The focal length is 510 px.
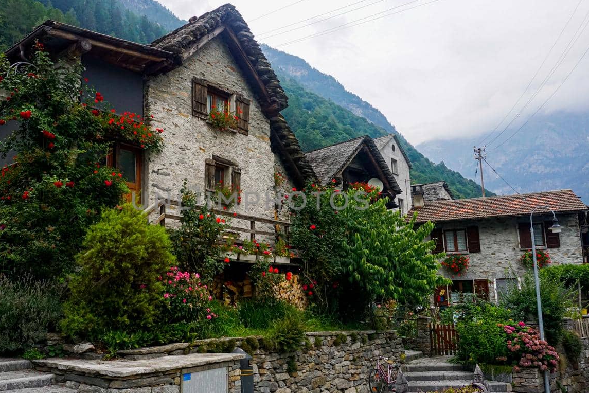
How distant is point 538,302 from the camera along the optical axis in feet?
48.4

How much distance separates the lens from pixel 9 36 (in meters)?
38.2

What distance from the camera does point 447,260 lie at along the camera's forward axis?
95.8 ft

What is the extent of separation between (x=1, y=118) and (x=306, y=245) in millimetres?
7949

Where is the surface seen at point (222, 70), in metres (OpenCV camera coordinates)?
(-2.22, -3.88, 15.59)

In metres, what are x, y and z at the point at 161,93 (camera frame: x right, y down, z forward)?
(-3.55, -2.74, 13.33)

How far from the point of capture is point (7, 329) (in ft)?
25.3

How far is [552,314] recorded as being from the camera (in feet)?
53.4

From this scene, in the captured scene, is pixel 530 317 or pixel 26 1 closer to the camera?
pixel 530 317

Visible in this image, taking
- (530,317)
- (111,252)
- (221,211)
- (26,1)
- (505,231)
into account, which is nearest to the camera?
(111,252)

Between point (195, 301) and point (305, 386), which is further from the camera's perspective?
point (305, 386)

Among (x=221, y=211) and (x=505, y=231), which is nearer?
(x=221, y=211)

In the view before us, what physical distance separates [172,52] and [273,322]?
7442 millimetres

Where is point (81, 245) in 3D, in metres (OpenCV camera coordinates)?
(-4.19, 0.95, 9.65)

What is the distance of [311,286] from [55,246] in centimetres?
682

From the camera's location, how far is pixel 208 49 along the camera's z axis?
1519 centimetres

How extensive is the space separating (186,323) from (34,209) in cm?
364

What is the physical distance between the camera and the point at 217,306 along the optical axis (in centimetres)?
1087

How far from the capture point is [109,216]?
859cm

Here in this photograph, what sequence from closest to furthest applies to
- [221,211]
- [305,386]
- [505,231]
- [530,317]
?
[305,386], [221,211], [530,317], [505,231]

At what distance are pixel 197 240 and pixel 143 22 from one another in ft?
206

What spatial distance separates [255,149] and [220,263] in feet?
19.2

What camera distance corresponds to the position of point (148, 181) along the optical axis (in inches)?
494
